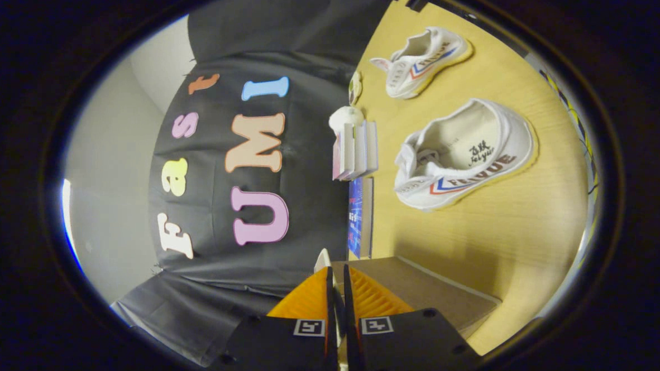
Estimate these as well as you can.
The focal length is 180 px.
The difference in camera distance, the spot at pixel (310, 146) minus the spot at pixel (405, 134), is 558 mm.
The picture puts the spot at pixel (196, 231) at a depth of 821 mm.
The actual distance between the spot at pixel (380, 170) and the spot at pixel (310, 146) is close to 522 mm.
The distance separating the spot at pixel (204, 211) and the spot at pixel (221, 134) is roughly 509 mm.
Measured from the camera, the farther of the spot at pixel (335, 85) and the spot at pixel (380, 170) is the spot at pixel (335, 85).
The spot at pixel (204, 211) has a depth from the camera of 838 mm.
The spot at pixel (221, 134) lies at roughly 881 mm from the camera.
